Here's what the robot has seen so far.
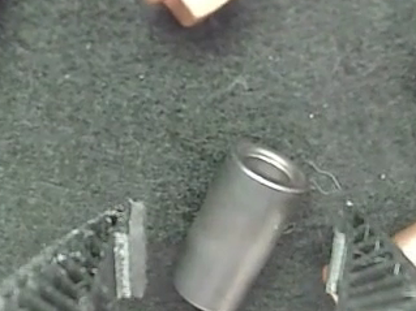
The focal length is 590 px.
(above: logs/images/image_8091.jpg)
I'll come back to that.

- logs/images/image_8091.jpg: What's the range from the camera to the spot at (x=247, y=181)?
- Around 12.7 cm
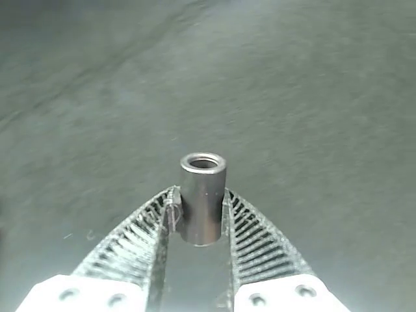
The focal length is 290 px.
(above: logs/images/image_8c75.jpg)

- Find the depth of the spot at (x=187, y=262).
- Around 22.1 cm
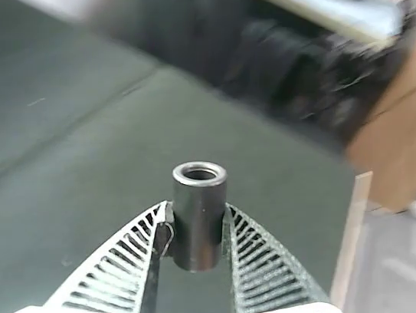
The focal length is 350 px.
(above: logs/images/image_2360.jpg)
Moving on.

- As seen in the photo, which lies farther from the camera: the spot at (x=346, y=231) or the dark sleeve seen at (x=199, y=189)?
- The spot at (x=346, y=231)
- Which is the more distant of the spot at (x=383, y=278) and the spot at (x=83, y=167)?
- The spot at (x=383, y=278)
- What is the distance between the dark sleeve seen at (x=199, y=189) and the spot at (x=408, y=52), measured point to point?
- Around 116.7 cm
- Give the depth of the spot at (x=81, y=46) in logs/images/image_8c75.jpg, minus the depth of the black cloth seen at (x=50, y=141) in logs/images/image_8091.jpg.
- 11.0 cm
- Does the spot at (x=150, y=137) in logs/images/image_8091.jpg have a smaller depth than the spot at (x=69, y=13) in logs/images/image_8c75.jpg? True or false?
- True
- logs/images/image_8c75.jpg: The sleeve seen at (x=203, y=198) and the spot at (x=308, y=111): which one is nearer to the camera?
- The sleeve seen at (x=203, y=198)
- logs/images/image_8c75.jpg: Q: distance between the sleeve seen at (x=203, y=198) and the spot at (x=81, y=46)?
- Around 20.0 cm
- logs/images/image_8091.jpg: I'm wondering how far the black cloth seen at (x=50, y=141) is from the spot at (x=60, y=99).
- Around 1.2 cm
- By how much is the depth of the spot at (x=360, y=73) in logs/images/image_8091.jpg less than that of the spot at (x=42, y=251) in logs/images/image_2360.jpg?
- 13.5 cm
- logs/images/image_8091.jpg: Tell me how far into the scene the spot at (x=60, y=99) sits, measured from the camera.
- Around 13.8 cm
